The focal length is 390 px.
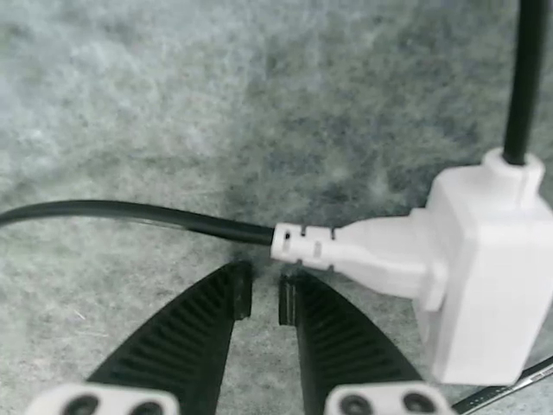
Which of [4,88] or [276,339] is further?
[276,339]

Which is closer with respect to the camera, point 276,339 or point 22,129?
point 22,129

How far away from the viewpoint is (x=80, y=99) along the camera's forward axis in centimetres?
9.0

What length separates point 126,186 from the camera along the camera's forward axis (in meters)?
0.103

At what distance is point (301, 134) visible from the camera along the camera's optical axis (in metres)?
0.092

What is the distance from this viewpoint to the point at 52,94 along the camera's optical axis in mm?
90

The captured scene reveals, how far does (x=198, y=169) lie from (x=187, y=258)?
1.23 inches

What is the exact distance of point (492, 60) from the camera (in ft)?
0.264

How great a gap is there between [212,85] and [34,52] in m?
0.039

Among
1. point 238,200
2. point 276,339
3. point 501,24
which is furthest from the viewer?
point 276,339

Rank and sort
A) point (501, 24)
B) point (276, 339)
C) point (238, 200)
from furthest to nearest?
point (276, 339) > point (238, 200) > point (501, 24)

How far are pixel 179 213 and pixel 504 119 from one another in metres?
0.082

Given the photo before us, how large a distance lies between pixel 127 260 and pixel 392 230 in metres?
0.078

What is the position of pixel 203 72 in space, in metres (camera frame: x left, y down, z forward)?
(0.018, -0.030, 0.085)

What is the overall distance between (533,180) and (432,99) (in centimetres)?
2.6

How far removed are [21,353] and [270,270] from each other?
108mm

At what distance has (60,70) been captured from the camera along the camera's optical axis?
0.087 meters

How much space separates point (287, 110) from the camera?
8.9 cm

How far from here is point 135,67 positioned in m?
0.085

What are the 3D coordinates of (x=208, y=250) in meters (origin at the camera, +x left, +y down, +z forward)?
(0.022, 0.012, 0.114)

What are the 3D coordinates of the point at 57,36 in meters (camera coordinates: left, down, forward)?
(0.048, -0.036, 0.082)

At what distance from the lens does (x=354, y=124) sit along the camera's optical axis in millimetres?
90

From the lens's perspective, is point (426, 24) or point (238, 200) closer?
point (426, 24)
